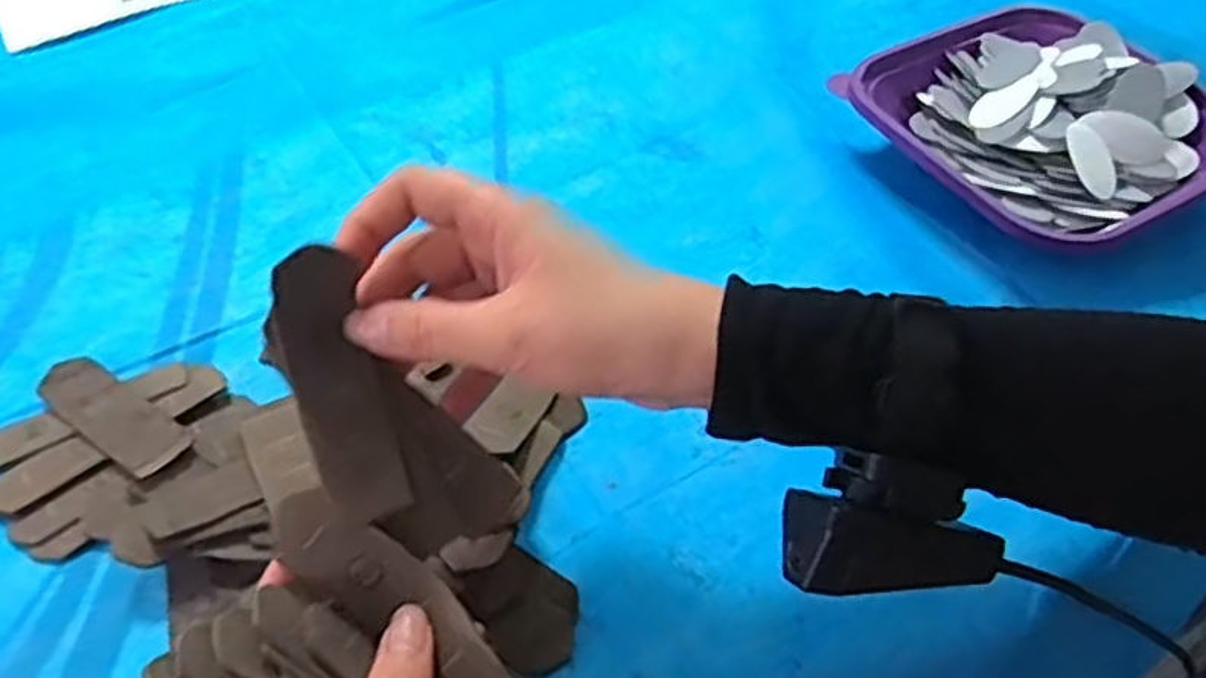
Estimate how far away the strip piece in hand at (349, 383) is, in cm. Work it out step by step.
Edges: (293, 251), (394, 514)
Actual span ≈ 9.2 cm
Apparent span = √((394 - 293)² + (514 - 251)²) = 282 px
Focal length ≈ 930 px
Depth = focal length · actual span / apparent span = 930 · 9.2 / 282 = 30.3 cm
